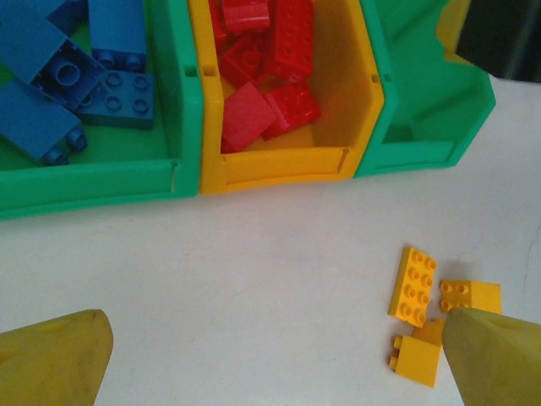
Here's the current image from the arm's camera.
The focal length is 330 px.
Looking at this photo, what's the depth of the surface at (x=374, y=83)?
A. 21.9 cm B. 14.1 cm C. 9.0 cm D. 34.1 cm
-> A.
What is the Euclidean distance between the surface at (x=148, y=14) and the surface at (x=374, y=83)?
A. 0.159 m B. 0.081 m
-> A.
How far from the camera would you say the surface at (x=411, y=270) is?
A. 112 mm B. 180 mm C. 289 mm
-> C.
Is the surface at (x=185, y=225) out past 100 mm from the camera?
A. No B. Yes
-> B.
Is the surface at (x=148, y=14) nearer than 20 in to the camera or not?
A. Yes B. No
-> A.
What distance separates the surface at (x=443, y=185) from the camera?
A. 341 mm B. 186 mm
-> A.
